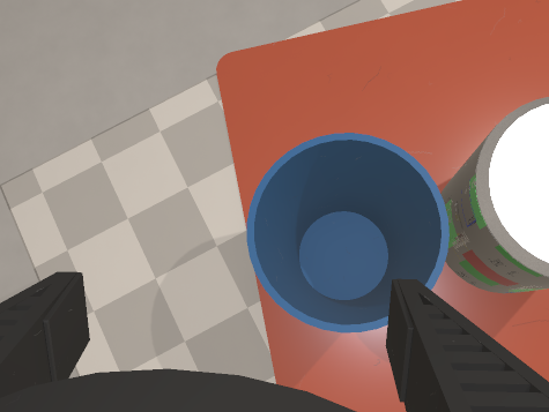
From the lens, pixel (42, 214) is about 35.3cm away.
The distance between the lens and the cup near (346, 230) is 32.7cm.
The 3D distance between pixel (101, 215) and the cup near (346, 230) comes to 14.5cm.
Pixel (124, 175) lies at a distance from pixel (486, 110) of about 21.8cm.
Relative to the camera, pixel (351, 193) sits at a depth of 29.8cm.
